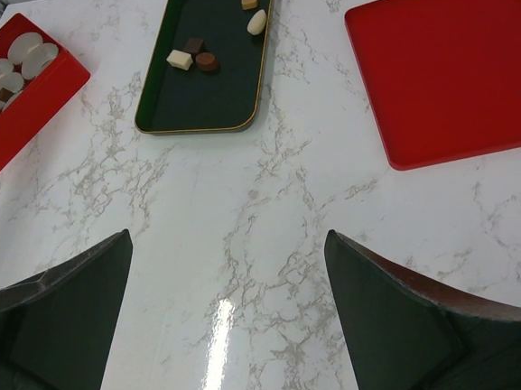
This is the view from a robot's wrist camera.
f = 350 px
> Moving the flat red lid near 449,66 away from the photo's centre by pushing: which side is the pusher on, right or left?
Left.
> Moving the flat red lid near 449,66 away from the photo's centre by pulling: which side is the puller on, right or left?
Right.
